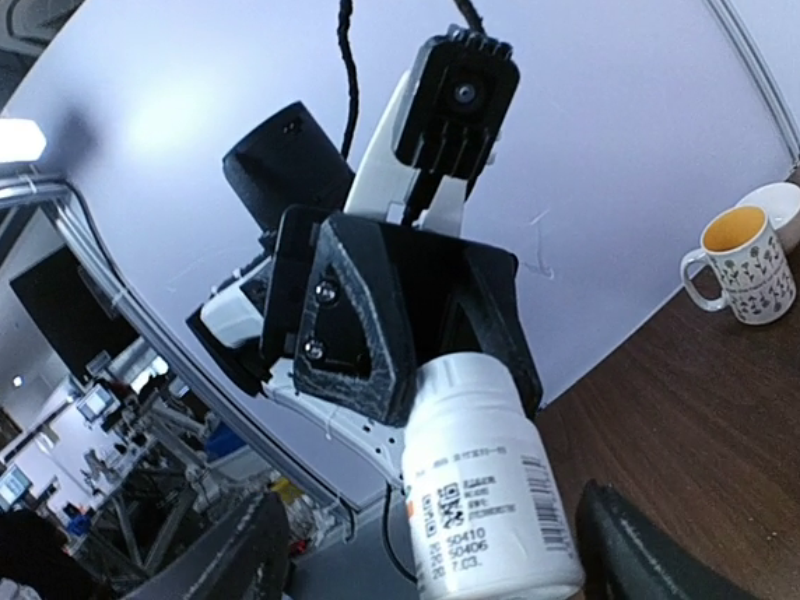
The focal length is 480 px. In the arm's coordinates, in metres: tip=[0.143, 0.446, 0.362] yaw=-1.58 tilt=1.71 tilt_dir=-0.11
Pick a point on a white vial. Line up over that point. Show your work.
White vial: pixel (490, 527)
Where the gripper would land: (431, 516)
Error right in the image ≈ 0.016 m
Error up in the image ≈ -0.016 m
Image right, in the arm's axes = (cos(yaw), sin(yaw)) = (cos(-1.58), sin(-1.58)) = (-0.009, -1.000)
Image up, in the arm's axes = (-sin(yaw), cos(yaw)) = (1.000, -0.009)
Move = error right × image right + error up × image up = 0.016 × (-0.009, -1.000) + (-0.016) × (1.000, -0.009) = (-0.016, -0.016) m
Goal = tip + move = (0.143, 0.446) + (-0.016, -0.016) = (0.127, 0.430) m
Distance to move = √((-0.016)² + (-0.016)²) = 0.023 m
Lined up to begin with (within 0.02 m)? 0.023 ≥ 0.02, so no
